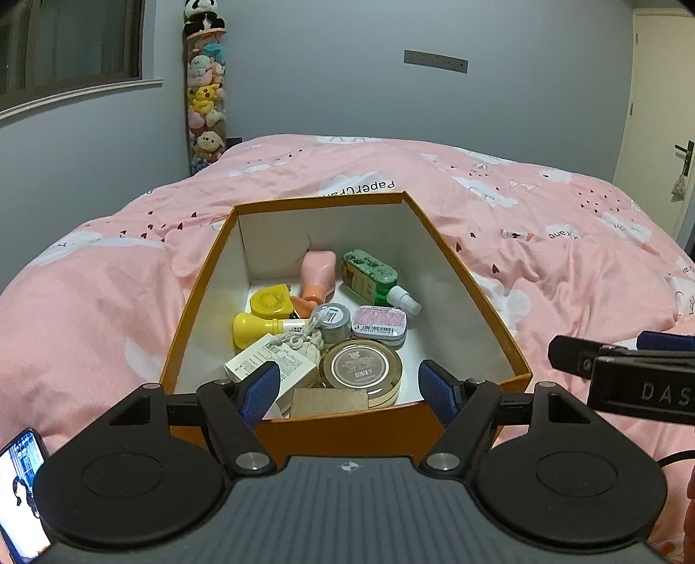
(1) Need to know if the orange cardboard box located at (196,300) is further from the camera than the spot at (391,326). Answer yes or no.
Solution: no
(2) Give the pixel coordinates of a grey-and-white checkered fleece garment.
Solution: not in frame
(3) Point to a round gold tin, then give the depth in mm.
Solution: (360,373), 265 millimeters
(4) From the camera, how far is the spot at (233,522)?
Solution: 42 millimeters
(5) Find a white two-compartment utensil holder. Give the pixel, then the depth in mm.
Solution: not in this picture
(6) How far is the white carton located at (291,367) to the spot at (134,108)?
Solution: 1692 millimeters
(7) Find a pink bottle and give the pixel.
Solution: (319,270)
